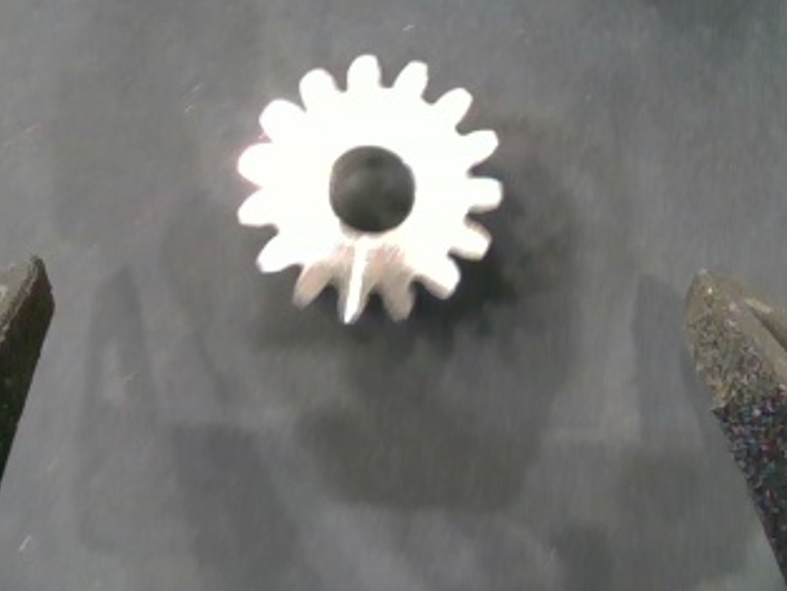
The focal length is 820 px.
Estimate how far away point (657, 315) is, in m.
0.159
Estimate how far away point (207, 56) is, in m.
0.160
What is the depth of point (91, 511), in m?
0.170
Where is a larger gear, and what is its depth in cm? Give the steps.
Location: (368, 127)
Edges: (257, 188), (501, 188)
Size in pixels = 501 - 257 = 244 px
Real size ≈ 4.0 cm
Depth = focal length · real size / size in pixels = 820 · 4.0 / 244 = 13.4 cm
